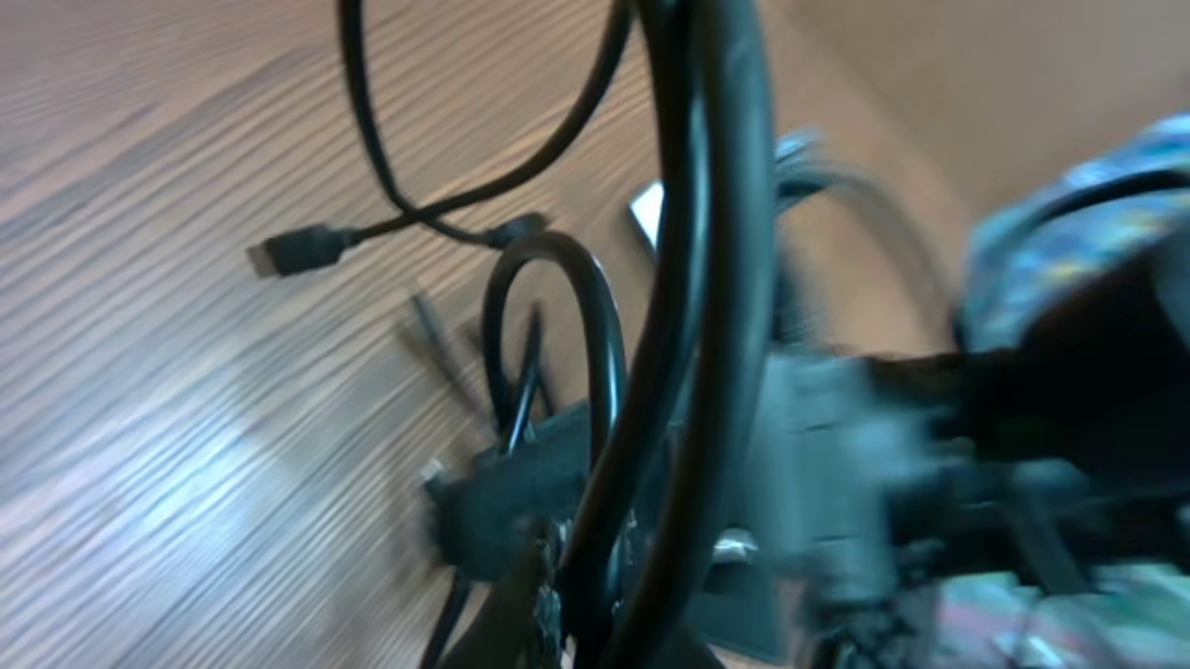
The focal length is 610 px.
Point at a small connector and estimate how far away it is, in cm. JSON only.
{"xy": [307, 249], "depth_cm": 31.7}
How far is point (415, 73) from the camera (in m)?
0.406
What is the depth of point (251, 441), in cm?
26.8
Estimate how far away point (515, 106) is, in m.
0.442
